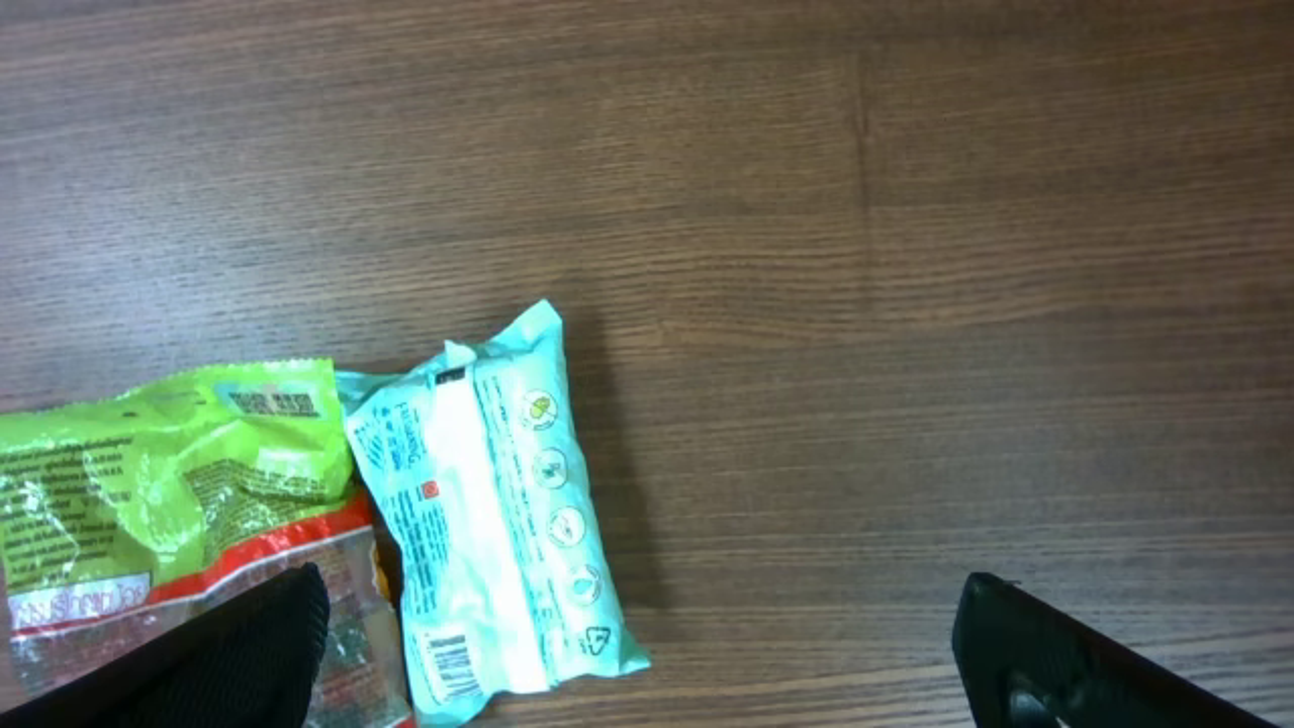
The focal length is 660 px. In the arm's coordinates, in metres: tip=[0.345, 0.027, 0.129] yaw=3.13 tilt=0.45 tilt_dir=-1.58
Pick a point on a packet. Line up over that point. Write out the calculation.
Packet: pixel (176, 492)
Spot straight below the gripper: (642, 469)
Gap right in the picture: about -0.162 m
Gap up in the picture: about -0.007 m
Picture right, in the arm's axes = (cos(yaw), sin(yaw)) = (cos(3.13), sin(3.13)) = (-1.000, 0.012)
Picture up, in the arm's axes = (-sin(yaw), cos(yaw)) = (-0.012, -1.000)
Move = gap right * picture right + gap up * picture up = -0.162 * (-1.000, 0.012) + (-0.007) * (-0.012, -1.000) = (0.162, 0.005) m
New position = tip + move = (0.345, 0.027) + (0.162, 0.005) = (0.507, 0.032) m
Distance to move = sqrt(0.162^2 + 0.005^2) = 0.162 m
Lined up to begin with (within 0.02 m)? 0.162 >= 0.02, so no
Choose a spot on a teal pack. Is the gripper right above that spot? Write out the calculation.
Teal pack: pixel (459, 427)
Spot straight below the gripper: (642, 469)
Gap right in the picture: about -0.057 m
Gap up in the picture: about 0.017 m
Picture right, in the arm's axes = (cos(yaw), sin(yaw)) = (cos(3.13), sin(3.13)) = (-1.000, 0.012)
Picture up, in the arm's axes = (-sin(yaw), cos(yaw)) = (-0.012, -1.000)
Move = gap right * picture right + gap up * picture up = -0.057 * (-1.000, 0.012) + 0.017 * (-0.012, -1.000) = (0.057, -0.018) m
New position = tip + move = (0.345, 0.027) + (0.057, -0.018) = (0.402, 0.009) m
Distance to move = sqrt(0.057^2 + (-0.018)^2) = 0.060 m
Lined up (within 0.02 m)? 0.060 >= 0.02, so no
